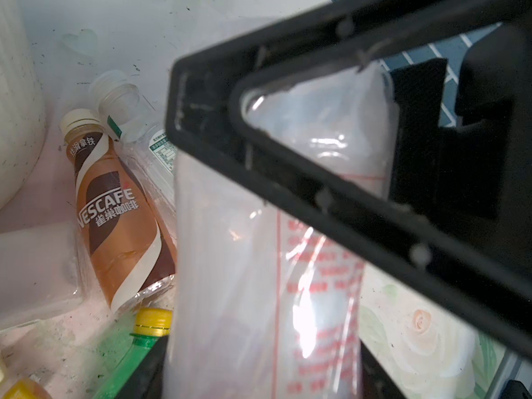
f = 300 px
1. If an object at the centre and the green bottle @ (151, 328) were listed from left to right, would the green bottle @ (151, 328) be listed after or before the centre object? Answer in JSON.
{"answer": "before"}
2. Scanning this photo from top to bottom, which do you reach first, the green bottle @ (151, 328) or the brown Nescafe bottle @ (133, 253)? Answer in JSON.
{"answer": "the brown Nescafe bottle"}
